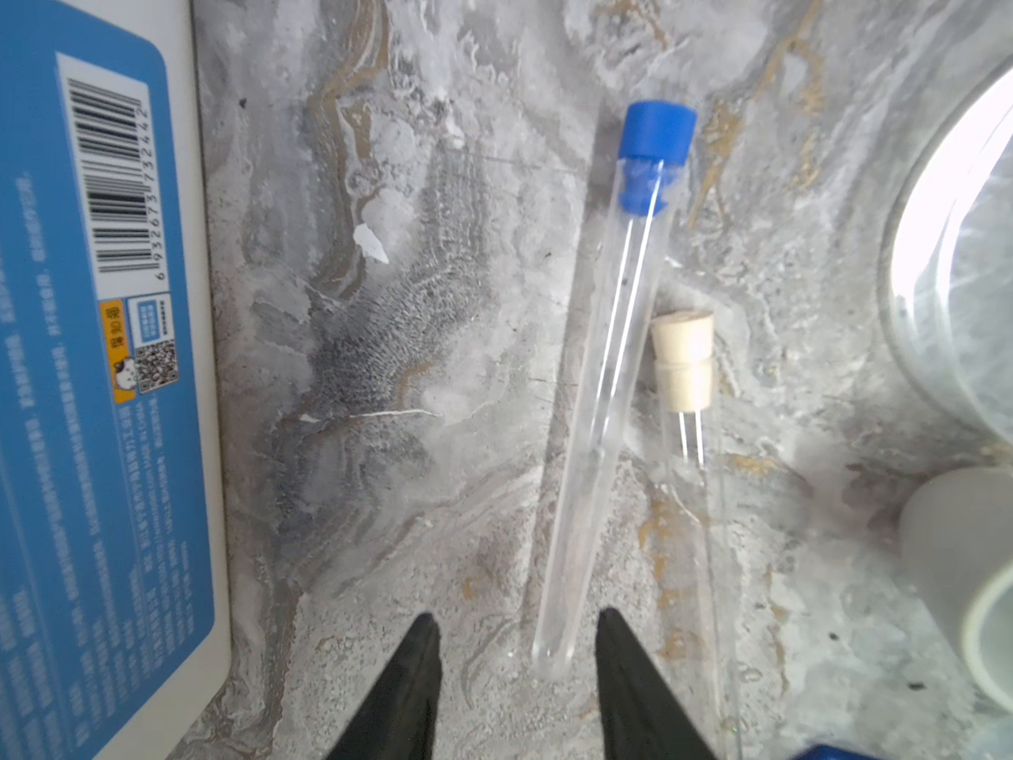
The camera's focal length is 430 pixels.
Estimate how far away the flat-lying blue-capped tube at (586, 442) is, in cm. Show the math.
Real size ≈ 16.7 cm
Endpoints: (536, 667), (664, 101)
Apparent size = √((664 − 536)² + (667 − 101)²) = 580 px
Distance from the camera = focal length × real size / apparent size = 430 × 16.7 / 580 = 12.4 cm
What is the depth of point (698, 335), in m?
0.101
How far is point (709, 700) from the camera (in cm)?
14.5
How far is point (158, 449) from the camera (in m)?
0.126
